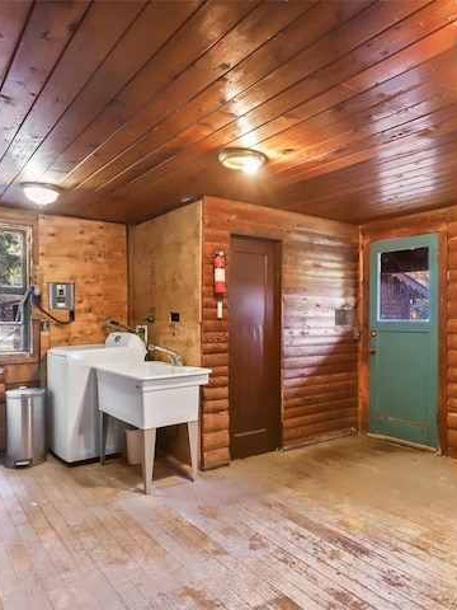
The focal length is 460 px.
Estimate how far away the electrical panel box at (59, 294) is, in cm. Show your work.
Endpoints: (61, 282), (61, 310)
True size ≈ 27.4 cm
Size in the image = 310 - 282 = 28 px
Distance = focal length * true size / size in the image = 460 * 27.4 / 28 = 450.1 cm
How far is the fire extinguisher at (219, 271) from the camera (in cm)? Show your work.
Endpoints: (219, 250), (219, 296)
True size ≈ 37.6 cm
Size in the image = 296 - 250 = 46 px
Distance = focal length * true size / size in the image = 460 * 37.6 / 46 = 376.0 cm
